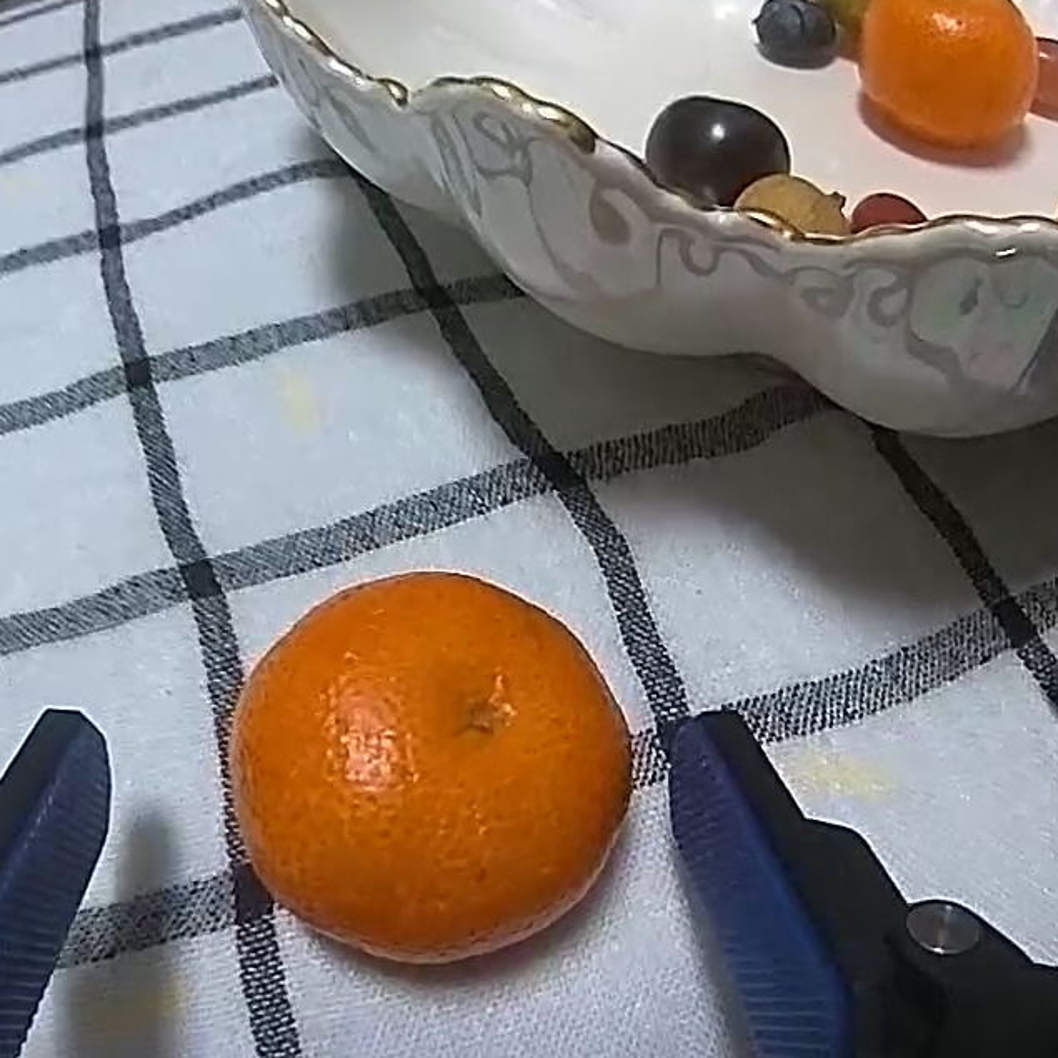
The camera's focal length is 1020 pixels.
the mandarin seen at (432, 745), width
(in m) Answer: 0.045 m
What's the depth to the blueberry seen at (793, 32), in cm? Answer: 22.9 cm
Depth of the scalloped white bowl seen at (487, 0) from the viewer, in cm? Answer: 25.2 cm
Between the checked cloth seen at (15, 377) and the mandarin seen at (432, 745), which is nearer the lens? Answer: The mandarin
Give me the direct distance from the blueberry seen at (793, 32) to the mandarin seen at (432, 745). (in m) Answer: 0.211 m
